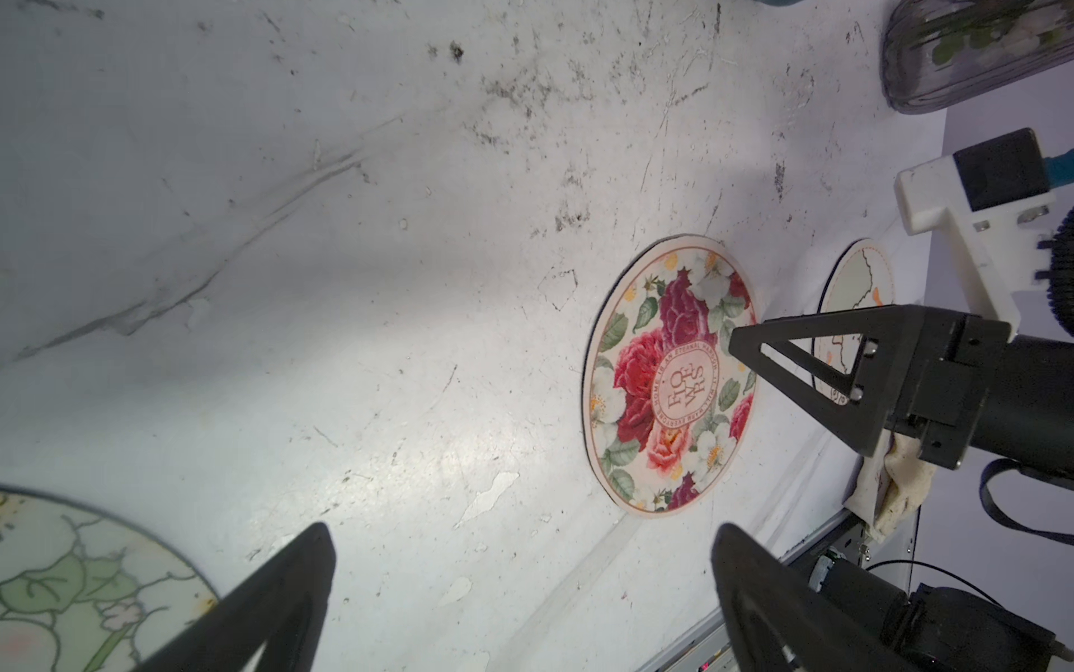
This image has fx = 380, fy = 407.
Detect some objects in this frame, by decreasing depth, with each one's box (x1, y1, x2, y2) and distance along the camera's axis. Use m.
1. round floral coaster: [812, 239, 894, 405]; 0.374 m
2. round floral coaster: [583, 236, 756, 517]; 0.253 m

